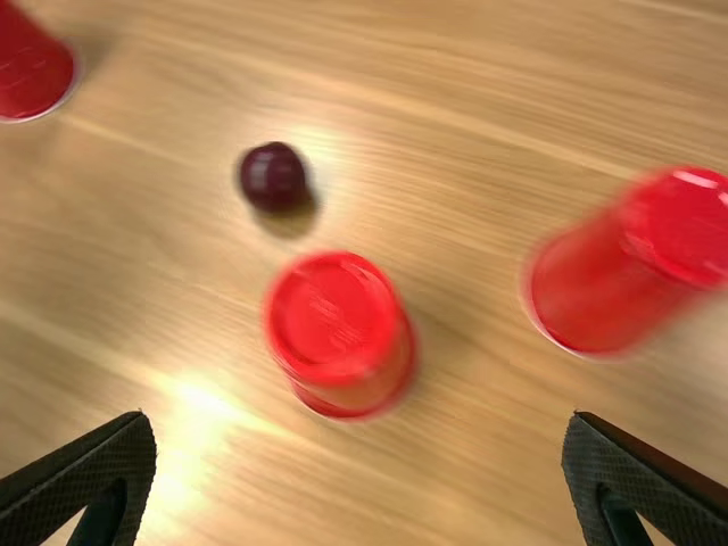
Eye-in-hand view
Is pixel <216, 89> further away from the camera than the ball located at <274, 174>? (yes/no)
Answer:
yes
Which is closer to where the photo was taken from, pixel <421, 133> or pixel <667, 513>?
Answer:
pixel <667, 513>
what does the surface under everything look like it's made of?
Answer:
wood, or something with a wood-grain finish
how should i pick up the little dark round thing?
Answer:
pinch it gently from both sides so it doesn't roll away or get squashed.
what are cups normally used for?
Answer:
holding drinks
